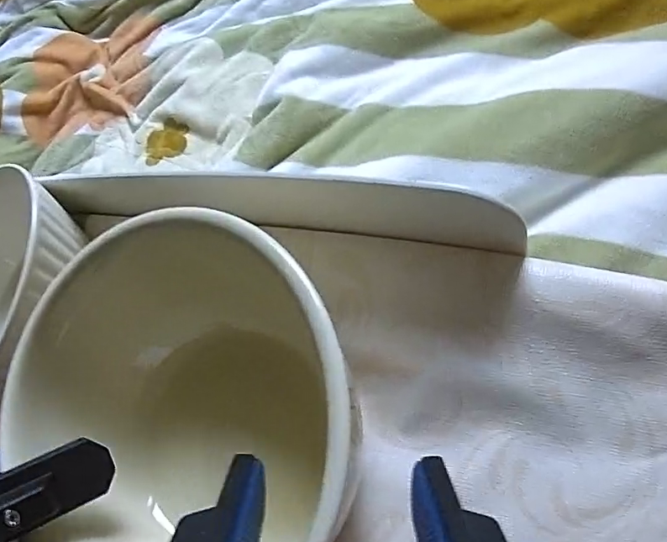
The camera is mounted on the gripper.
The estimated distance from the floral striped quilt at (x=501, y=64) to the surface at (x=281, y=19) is 23.0 centimetres.
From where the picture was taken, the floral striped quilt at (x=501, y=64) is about 35.6 centimetres away.
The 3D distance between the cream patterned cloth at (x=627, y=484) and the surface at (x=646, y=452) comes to 0.9 centimetres.
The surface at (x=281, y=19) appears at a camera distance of 47.2 centimetres.
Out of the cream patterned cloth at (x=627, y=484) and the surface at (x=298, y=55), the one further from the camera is the surface at (x=298, y=55).
